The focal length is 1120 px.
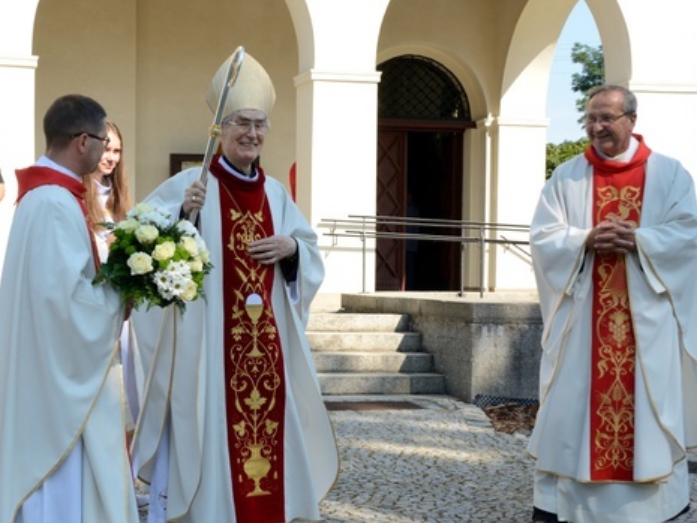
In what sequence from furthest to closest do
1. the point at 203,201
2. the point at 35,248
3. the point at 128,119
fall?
the point at 128,119 > the point at 203,201 > the point at 35,248

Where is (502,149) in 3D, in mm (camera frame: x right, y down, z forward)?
(2149, -1568, 15890)

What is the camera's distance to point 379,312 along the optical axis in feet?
35.8

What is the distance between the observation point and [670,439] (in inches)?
199

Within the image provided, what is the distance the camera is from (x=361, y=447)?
7.12 meters

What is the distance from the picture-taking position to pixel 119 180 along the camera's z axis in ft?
19.9

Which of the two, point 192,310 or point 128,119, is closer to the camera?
point 192,310

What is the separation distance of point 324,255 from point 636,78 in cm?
409

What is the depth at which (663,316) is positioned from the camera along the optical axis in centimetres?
516

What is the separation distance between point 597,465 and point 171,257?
2.39 meters

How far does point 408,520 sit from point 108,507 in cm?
210

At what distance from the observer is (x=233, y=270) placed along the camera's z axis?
4.79 metres

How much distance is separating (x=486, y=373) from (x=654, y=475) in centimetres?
412

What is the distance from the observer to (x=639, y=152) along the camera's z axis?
17.6 ft

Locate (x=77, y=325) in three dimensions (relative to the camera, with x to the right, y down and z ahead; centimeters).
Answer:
(-88, 21, 359)

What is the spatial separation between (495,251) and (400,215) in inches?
57.2

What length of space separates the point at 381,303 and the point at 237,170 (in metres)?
6.14

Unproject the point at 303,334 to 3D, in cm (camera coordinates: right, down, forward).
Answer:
(-20, 32, 486)

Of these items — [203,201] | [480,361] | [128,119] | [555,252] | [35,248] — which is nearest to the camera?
[35,248]

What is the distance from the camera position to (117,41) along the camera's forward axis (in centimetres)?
1378

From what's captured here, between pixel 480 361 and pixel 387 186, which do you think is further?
pixel 387 186

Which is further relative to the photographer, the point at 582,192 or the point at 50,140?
the point at 582,192

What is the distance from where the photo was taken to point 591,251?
5.30 m
